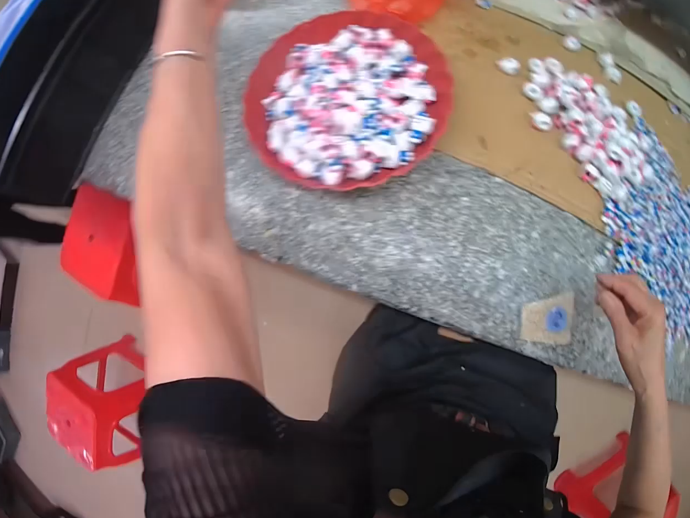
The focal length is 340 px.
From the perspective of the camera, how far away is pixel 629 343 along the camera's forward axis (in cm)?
22.5

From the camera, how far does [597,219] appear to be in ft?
1.104

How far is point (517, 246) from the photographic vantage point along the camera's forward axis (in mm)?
363

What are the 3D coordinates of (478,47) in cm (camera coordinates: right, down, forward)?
(18.8, -28.7, 37.4)

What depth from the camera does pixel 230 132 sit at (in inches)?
16.27

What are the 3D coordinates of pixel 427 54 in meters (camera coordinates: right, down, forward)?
(0.104, -0.248, 0.351)

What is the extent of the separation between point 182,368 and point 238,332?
5.0 centimetres

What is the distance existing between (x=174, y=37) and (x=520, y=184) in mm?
397

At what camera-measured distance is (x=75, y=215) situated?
0.739 m

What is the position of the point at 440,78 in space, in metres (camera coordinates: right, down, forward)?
(0.113, -0.205, 0.340)

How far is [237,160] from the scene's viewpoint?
1.361 feet

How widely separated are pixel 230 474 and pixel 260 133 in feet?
1.141

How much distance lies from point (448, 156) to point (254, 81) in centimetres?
26.0

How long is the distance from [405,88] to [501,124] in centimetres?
13.0

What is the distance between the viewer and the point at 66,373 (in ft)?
2.530

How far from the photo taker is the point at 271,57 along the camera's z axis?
37.4cm

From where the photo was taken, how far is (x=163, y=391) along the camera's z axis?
0.168 meters
